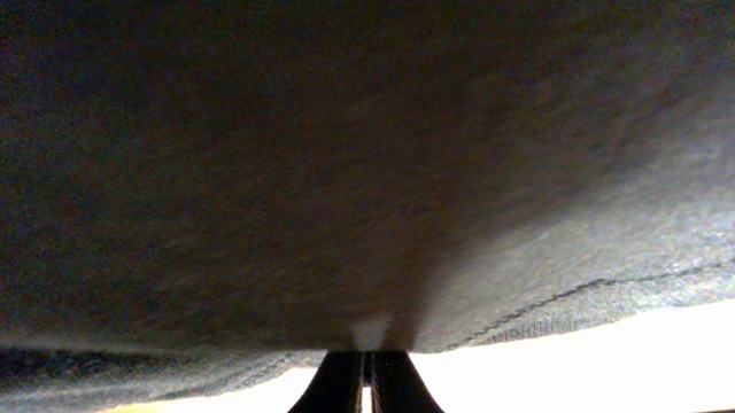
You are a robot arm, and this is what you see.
pixel (x=378, y=348) distance to camera	0.08 metres
distance camera to pixel (x=399, y=366)	0.07 metres
camera depth of pixel (x=402, y=334)	0.07 metres
pixel (x=397, y=382) depth estimate	0.06 metres
